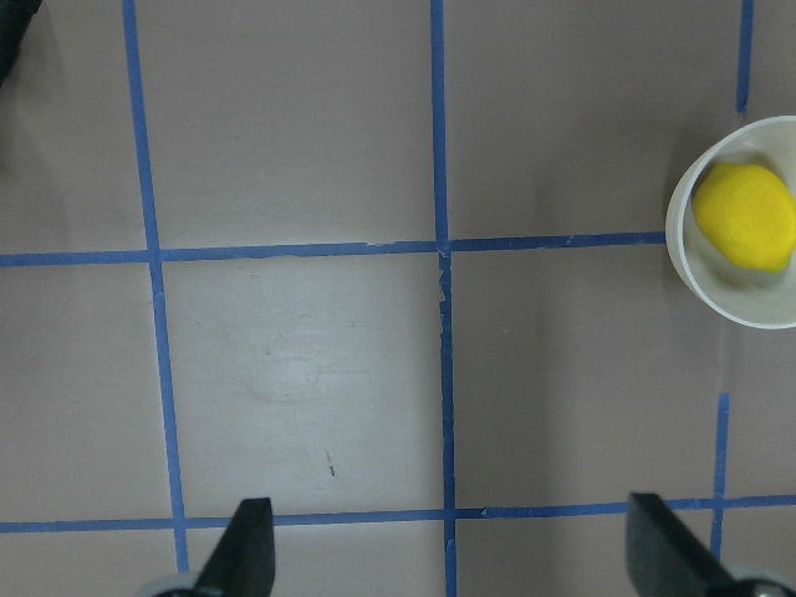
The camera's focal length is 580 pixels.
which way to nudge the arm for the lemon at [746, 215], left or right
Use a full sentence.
The lateral correction needed for the lemon at [746, 215] is to the right.
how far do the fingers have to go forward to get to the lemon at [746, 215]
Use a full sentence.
For the fingertips to be even with the lemon at [746, 215], the arm must advance 10.8 in.
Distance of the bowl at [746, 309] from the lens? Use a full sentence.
Seen from the camera, the bowl at [746, 309] lies at a depth of 17.8 in.
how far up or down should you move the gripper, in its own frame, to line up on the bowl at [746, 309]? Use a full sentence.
Looking through the wrist camera, the vertical separation between the gripper's forward line and the bowl at [746, 309] is 0.7 in up.
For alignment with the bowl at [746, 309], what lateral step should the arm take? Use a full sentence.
The TCP must translate sideways to align with the bowl at [746, 309], by 10.1 in to the right.
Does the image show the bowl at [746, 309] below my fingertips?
No.
